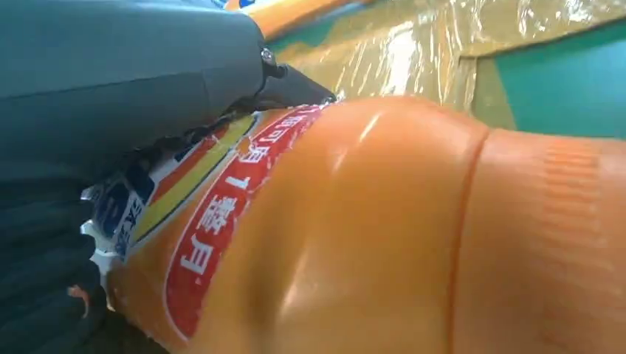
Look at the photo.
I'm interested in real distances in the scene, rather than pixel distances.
Pixel x=274, y=36 and pixel x=357, y=15 sit about 121 millimeters from each other.
The depth of pixel x=357, y=15 is 416 millimeters.
Pixel x=274, y=36 lies at roughly 455 millimeters from the camera.
